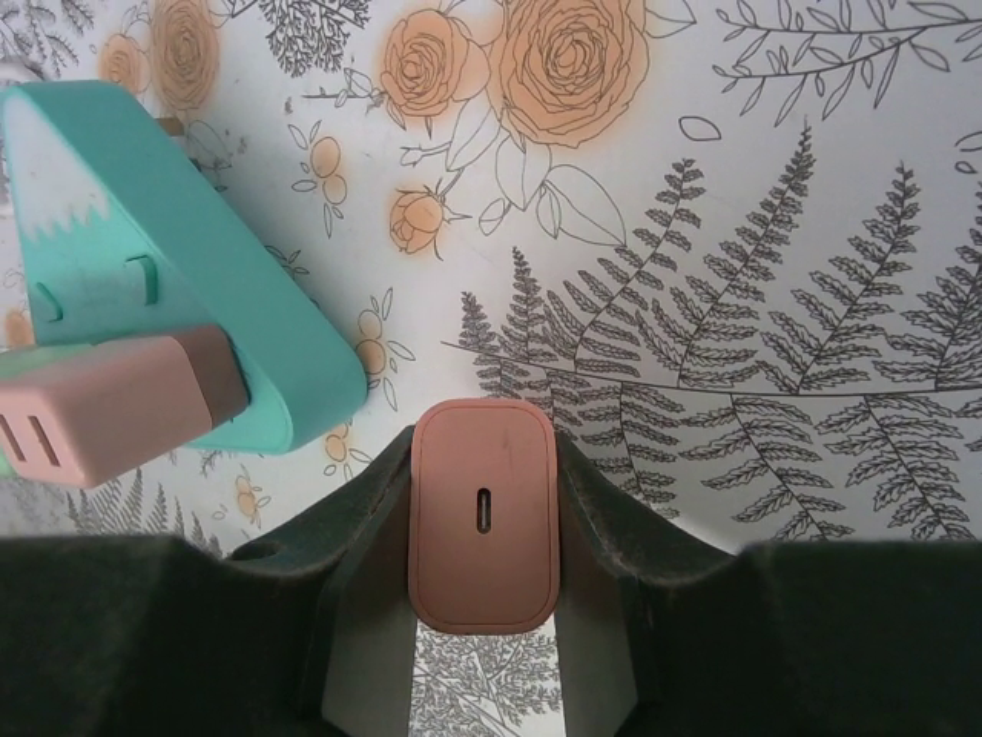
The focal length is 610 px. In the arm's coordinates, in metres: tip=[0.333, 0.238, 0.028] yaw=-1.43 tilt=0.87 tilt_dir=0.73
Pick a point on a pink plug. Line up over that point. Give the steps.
Pink plug: at (482, 524)
Where the gripper would land: (517, 430)
Gap right in the picture ≈ 0.018 m (measured in the arm's xy plane; from this camera angle, the point appears left of the landing spot)
Gap up in the picture ≈ -0.006 m
Picture right, in the arm's axes = (cos(yaw), sin(yaw)) = (cos(-1.43), sin(-1.43)) = (0.140, -0.990)
Picture up, in the arm's axes = (-sin(yaw), cos(yaw)) = (0.990, 0.140)
Move = gap right · picture right + gap up · picture up = 0.018 · (0.140, -0.990) + (-0.006) · (0.990, 0.140) = (-0.003, -0.019) m
Target = tip + move = (0.333, 0.238) + (-0.003, -0.019) = (0.330, 0.219) m
Length of the move = √((-0.003)² + (-0.019)²) = 0.019 m
Lined up before moving (within 0.02 m)? 0.019 < 0.02, so yes
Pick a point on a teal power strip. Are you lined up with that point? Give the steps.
Teal power strip: at (183, 306)
Where the gripper would land: (517, 430)
Gap right in the picture ≈ -0.082 m
Gap up in the picture ≈ 0.033 m
Picture right, in the arm's axes = (cos(yaw), sin(yaw)) = (cos(-1.43), sin(-1.43)) = (0.140, -0.990)
Picture up, in the arm's axes = (-sin(yaw), cos(yaw)) = (0.990, 0.140)
Move = gap right · picture right + gap up · picture up = -0.082 · (0.140, -0.990) + 0.033 · (0.990, 0.140) = (0.021, 0.086) m
Target = tip + move = (0.333, 0.238) + (0.021, 0.086) = (0.354, 0.324) m
Length of the move = √(0.021² + 0.086²) = 0.089 m
Lined up (within 0.02 m)? 0.089 ≥ 0.02, so no
